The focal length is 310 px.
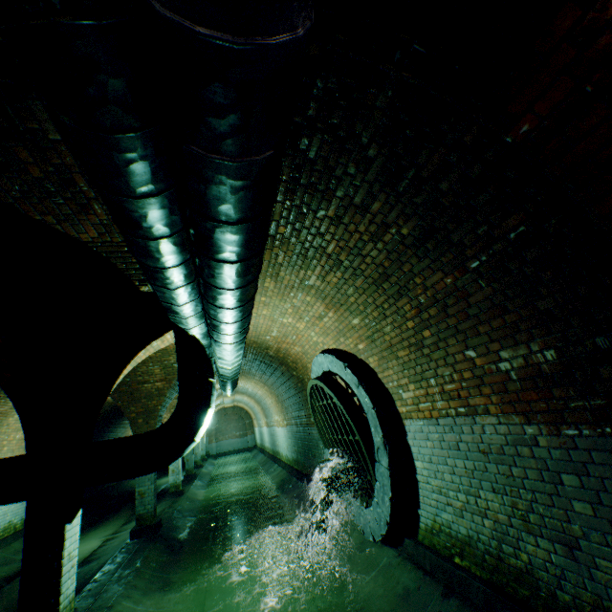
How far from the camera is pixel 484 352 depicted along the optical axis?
2.96 meters

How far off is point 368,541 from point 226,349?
4207mm

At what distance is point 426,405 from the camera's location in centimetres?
393

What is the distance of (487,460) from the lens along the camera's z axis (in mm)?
3107

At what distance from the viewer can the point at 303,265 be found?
4355mm

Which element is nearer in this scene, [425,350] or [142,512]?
[425,350]

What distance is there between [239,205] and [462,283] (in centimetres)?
223

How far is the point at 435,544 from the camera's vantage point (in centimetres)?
406

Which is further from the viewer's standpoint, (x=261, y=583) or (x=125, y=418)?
(x=125, y=418)

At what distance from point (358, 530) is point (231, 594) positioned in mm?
2451

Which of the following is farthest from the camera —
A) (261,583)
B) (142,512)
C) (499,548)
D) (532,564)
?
(142,512)

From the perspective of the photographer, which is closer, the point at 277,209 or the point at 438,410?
the point at 277,209

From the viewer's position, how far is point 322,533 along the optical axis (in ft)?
21.9

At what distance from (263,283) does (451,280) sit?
2.99 m

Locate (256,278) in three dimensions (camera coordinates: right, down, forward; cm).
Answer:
(-47, -26, 292)

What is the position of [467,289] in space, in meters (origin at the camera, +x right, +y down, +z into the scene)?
(1.53, -0.16, 2.90)

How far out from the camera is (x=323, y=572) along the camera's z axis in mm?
5195

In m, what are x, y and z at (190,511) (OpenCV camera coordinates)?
(-3.97, 7.07, 10.55)

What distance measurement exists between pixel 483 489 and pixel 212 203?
374 cm

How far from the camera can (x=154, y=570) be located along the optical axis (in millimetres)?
6051

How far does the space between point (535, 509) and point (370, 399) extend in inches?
95.1

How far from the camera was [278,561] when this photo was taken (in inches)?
245

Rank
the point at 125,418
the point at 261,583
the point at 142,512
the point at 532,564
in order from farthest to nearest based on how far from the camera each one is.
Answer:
the point at 125,418 > the point at 142,512 > the point at 261,583 > the point at 532,564
